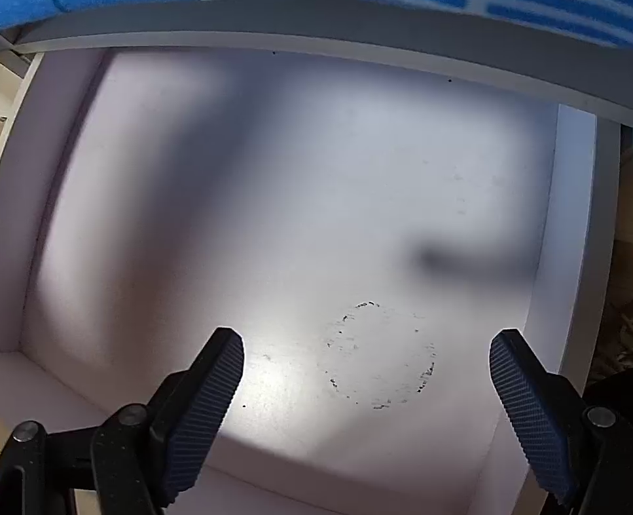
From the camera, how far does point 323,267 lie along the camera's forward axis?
264 millimetres

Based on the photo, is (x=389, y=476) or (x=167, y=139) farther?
(x=167, y=139)

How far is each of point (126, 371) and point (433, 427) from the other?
234 millimetres

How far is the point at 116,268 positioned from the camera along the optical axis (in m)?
0.300

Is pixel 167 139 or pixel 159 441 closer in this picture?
pixel 159 441

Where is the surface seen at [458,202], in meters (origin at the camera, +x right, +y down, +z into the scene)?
(0.092, -0.035, 0.248)

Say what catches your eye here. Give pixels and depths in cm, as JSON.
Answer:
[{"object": "white drawer", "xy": [264, 187], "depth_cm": 27.8}]

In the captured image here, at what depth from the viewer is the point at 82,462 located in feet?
0.225

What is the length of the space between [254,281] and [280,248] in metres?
0.029

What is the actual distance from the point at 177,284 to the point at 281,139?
0.130 meters

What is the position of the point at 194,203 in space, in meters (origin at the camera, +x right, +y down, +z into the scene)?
(-0.092, -0.039, 0.289)

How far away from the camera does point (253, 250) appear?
275mm

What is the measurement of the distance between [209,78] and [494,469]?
0.353 meters

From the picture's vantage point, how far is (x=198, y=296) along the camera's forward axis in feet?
0.922

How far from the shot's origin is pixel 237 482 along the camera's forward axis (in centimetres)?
25.8

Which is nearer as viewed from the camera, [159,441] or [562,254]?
[159,441]

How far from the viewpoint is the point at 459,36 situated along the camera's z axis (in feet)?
0.539

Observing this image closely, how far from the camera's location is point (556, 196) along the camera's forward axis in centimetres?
22.0
